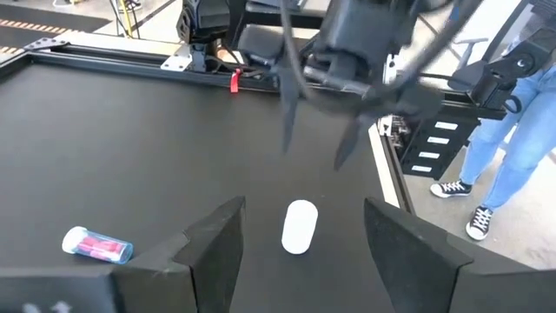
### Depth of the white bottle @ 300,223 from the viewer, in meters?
0.287 meters

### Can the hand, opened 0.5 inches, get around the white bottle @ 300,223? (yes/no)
no

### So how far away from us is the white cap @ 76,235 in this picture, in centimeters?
28.9 centimeters

